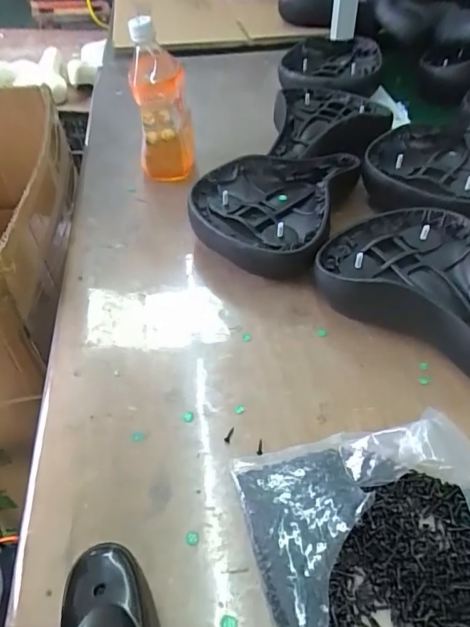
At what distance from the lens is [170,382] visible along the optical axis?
1.509ft

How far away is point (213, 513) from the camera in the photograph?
0.38 meters

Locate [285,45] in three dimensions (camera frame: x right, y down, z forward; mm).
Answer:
(99, -520, 923)

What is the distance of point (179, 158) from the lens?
654 mm

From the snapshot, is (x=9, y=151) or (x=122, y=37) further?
(x=122, y=37)

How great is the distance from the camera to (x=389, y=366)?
1.523ft

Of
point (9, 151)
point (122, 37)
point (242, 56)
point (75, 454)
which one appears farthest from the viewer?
point (122, 37)

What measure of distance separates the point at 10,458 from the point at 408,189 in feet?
2.26

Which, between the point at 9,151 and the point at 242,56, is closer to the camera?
the point at 9,151

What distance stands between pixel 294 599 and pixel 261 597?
0.03 metres

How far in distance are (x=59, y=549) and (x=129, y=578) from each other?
91 millimetres

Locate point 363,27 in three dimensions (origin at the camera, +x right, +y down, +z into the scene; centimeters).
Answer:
(27.7, -61.6, 102.7)

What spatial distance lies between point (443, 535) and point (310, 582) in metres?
0.11

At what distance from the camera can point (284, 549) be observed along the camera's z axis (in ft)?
1.12

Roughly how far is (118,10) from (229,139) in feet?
1.54

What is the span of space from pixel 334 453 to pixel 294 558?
9.0cm

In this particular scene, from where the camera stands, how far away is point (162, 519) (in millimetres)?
373

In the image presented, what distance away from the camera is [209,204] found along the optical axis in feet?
1.87

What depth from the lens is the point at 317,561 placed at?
0.33 meters

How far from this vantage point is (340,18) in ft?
3.69

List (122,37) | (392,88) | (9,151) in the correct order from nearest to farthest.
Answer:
(9,151) → (392,88) → (122,37)

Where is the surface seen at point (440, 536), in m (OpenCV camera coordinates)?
(0.153, 0.166, 0.355)

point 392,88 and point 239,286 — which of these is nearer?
point 239,286
